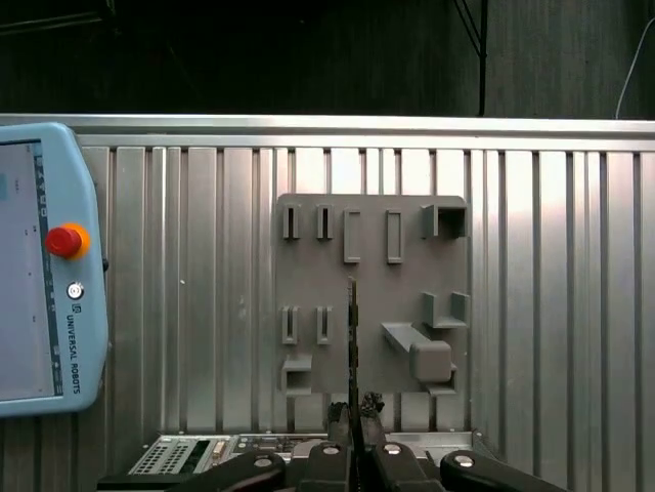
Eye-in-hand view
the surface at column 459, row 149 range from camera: 46.2 centimeters.
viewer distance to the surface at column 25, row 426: 44.3 centimeters.
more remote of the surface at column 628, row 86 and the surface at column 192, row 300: The surface at column 628, row 86.
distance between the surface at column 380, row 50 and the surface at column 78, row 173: 114.5 centimeters.
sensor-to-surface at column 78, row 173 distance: 40.8 centimeters.
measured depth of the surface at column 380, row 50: 130.4 centimeters.
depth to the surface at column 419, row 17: 131.2 centimeters.
